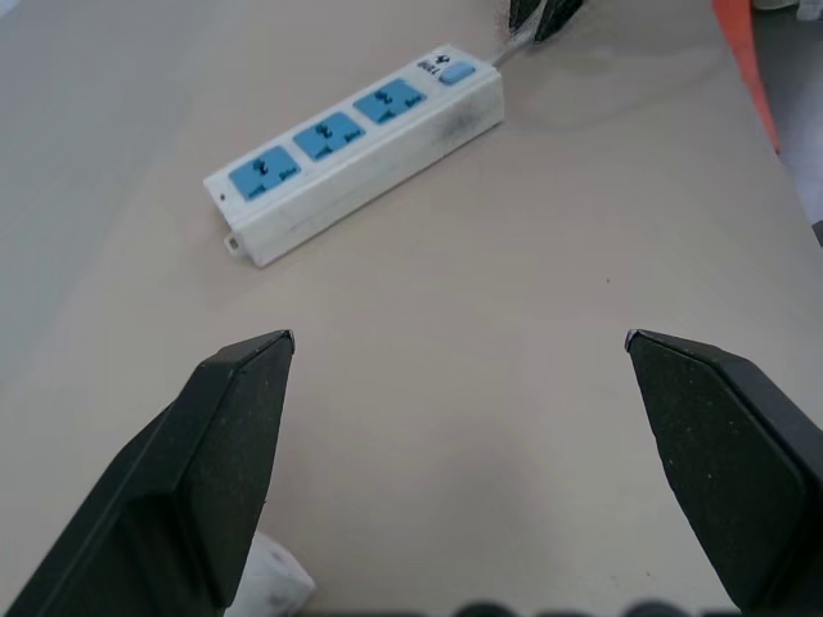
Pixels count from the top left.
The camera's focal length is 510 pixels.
**Question:** Which is further off, the strip seen at x=354, y=154 or the charger seen at x=277, y=582?
A: the strip B: the charger
**Answer:** A: the strip

**Question:** Length of the strip seen at x=354, y=154?
A: 282 mm B: 171 mm C: 103 mm
**Answer:** B: 171 mm

